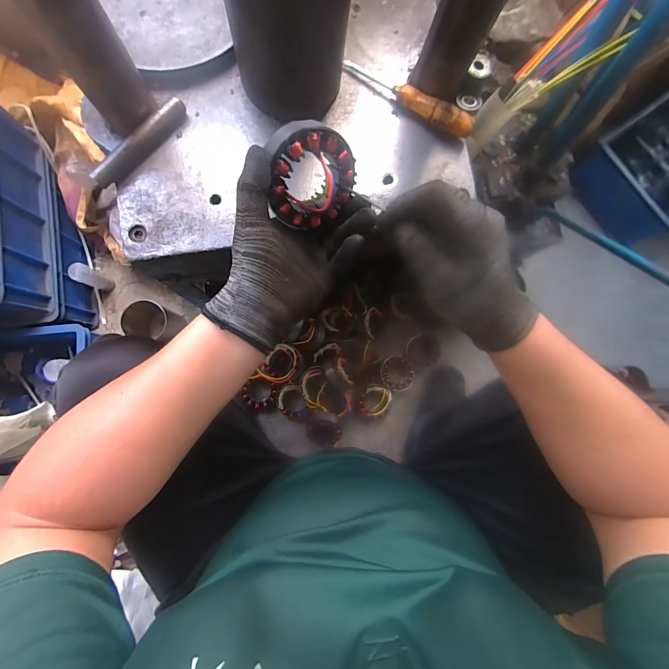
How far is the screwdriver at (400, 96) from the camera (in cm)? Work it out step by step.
Edge pixels: (342, 66), (471, 130)
Physical size across the line of sight: about 19.1 cm
Apparent size = sqrt((471 - 342)^2 + (130 - 66)^2) = 144 px
Focal length: about 320 px
Distance from the camera = focal length * physical size / apparent size = 320 * 19.1 / 144 = 42.4 cm
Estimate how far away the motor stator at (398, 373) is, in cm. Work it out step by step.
Edge pixels: (396, 355), (396, 391)
Physical size across the line of sight: about 9.3 cm
Apparent size = 391 - 355 = 36 px
Distance from the camera = focal length * physical size / apparent size = 320 * 9.3 / 36 = 82.7 cm
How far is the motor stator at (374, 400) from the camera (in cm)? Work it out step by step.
Edge pixels: (356, 401), (391, 401)
Physical size across the line of sight: about 8.7 cm
Apparent size = 391 - 356 = 35 px
Distance from the camera = focal length * physical size / apparent size = 320 * 8.7 / 35 = 79.5 cm
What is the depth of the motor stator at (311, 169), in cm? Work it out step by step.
Edge pixels: (311, 120), (311, 230)
Physical size across the line of sight: about 10.0 cm
Apparent size = 230 - 120 = 110 px
Distance from the camera = focal length * physical size / apparent size = 320 * 10.0 / 110 = 29.1 cm
